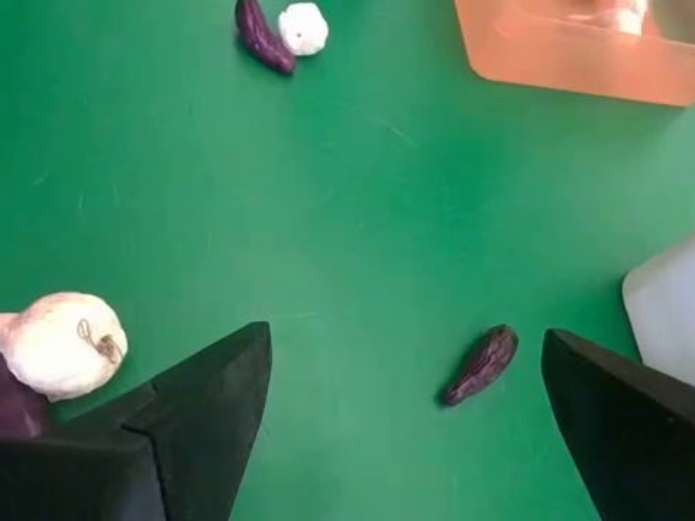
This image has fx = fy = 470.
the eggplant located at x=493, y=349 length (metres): 0.056
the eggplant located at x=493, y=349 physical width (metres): 0.020
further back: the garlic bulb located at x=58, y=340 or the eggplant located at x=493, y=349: eggplant
